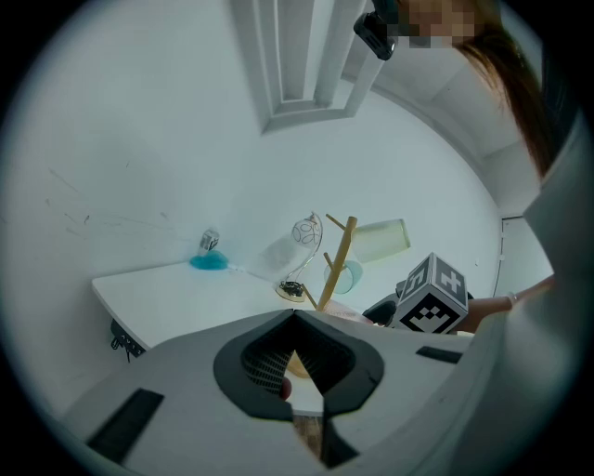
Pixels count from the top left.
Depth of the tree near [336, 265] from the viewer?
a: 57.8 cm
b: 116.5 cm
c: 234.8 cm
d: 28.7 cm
d: 28.7 cm

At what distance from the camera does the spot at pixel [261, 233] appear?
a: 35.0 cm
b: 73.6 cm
b: 73.6 cm

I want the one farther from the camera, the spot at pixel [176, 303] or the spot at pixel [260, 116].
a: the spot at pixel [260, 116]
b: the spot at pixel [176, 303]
a: the spot at pixel [260, 116]

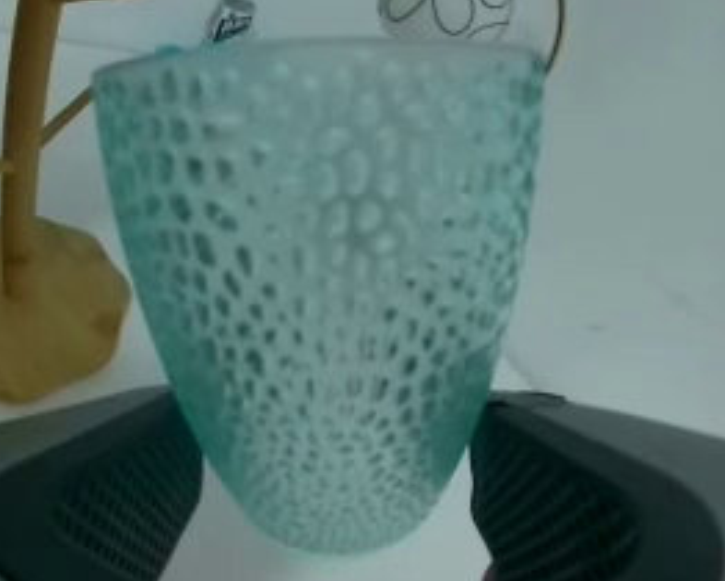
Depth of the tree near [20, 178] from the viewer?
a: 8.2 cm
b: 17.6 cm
b: 17.6 cm

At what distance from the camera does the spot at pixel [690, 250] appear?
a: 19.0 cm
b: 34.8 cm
b: 34.8 cm

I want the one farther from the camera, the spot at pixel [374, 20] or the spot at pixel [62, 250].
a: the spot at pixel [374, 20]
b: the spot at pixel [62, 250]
a: the spot at pixel [374, 20]

